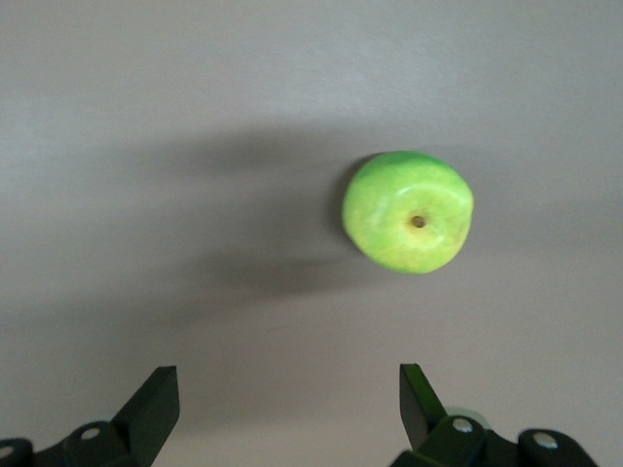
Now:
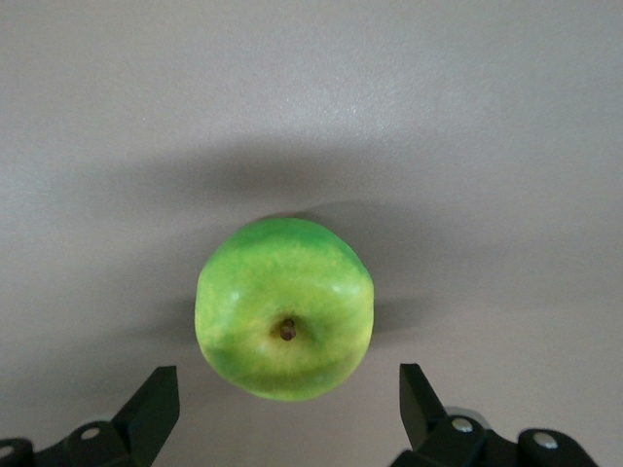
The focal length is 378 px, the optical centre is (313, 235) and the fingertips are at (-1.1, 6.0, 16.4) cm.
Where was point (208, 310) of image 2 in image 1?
[368, 205]
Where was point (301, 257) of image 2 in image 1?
[435, 171]
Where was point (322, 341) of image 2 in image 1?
[442, 229]
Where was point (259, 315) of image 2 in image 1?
[405, 209]
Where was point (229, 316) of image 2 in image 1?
[386, 208]
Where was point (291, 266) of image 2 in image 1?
[430, 176]
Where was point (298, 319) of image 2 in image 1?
[427, 214]
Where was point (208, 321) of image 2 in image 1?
[367, 213]
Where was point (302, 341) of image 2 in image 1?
[428, 229]
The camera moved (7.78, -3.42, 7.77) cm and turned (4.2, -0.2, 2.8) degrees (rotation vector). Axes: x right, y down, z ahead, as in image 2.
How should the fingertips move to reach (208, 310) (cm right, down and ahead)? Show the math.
Match in image 1: (368, 205)
Lens distortion: small
Without the rotation = (368, 205) rotated by (-4.2, 0.2, -2.8) degrees = (368, 230)
Shift in x = 368 - 208 = 160 px
Pixels from centre = 368 - 313 = 55 px
Depth = (focal length * move right - pixels from centre * move ahead) / shift = (378 * 7.78 - 55 * 7.77) / 160 = (2940.84 - 427.35) / 160 = 2513.49 / 160 = 15.7 cm
Right of the camera = (x - centre x) * depth / focal length = (208 - 313) * 15.7 / 378 = -4.4 cm
Down from the camera = (y - centre y) * depth / focal length = (310 - 235) * 15.7 / 378 = 3.1 cm
From the fingertips = (right, down, depth) - fingertips = (-4.4, 3.1, 15.7) - (-1.1, 6.0, 16.4) = (-3.3, -2.9, -0.7) cm
Between the fingers? no
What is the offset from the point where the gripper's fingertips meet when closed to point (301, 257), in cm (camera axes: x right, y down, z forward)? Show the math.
Match in image 1: (435, 171)
Lens distortion: small
Without the rotation = (435, 171) rotated by (-4.2, 0.2, -2.8) degrees = (433, 193)
Shift in x = 433 - 301 = 132 px
Pixels from centre = 433 - 313 = 120 px
Depth = (focal length * move right - pixels from centre * move ahead) / shift = (378 * 7.78 - 120 * 7.77) / 132 = (2940.84 - 932.4) / 132 = 2008.44 / 132 = 15.2 cm
Right of the camera = (x - centre x) * depth / focal length = (301 - 313) * 15.2 / 378 = -0.5 cm
Down from the camera = (y - centre y) * depth / focal length = (257 - 235) * 15.2 / 378 = 0.9 cm
From the fingertips = (right, down, depth) - fingertips = (-0.5, 0.9, 15.2) - (-1.1, 6.0, 16.4) = (0.6, -5.1, -1.2) cm
Between the fingers? no
